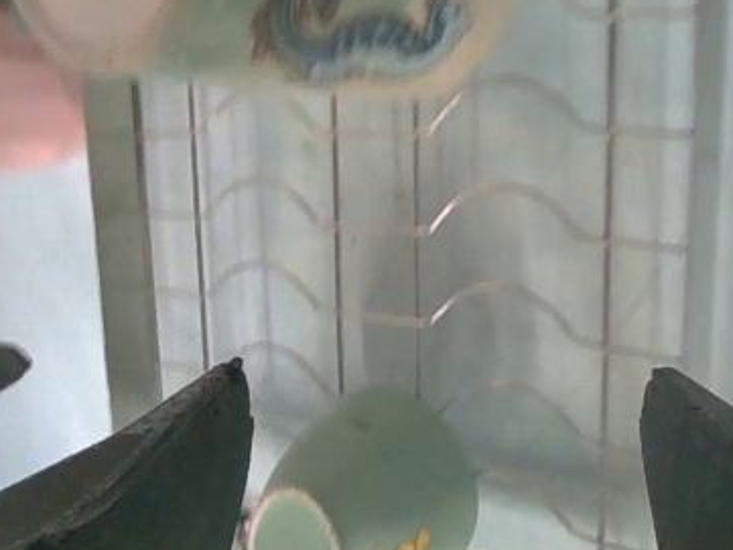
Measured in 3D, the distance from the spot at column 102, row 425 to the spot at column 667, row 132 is 40.4 cm.
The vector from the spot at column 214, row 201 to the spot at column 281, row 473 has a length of 18.7 cm.
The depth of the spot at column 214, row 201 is 48.0 cm.
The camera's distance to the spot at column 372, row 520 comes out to 32.2 cm.
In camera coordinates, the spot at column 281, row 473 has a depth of 34.0 cm.
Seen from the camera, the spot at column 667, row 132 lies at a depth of 32.7 cm.
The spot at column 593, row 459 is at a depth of 36.9 cm.
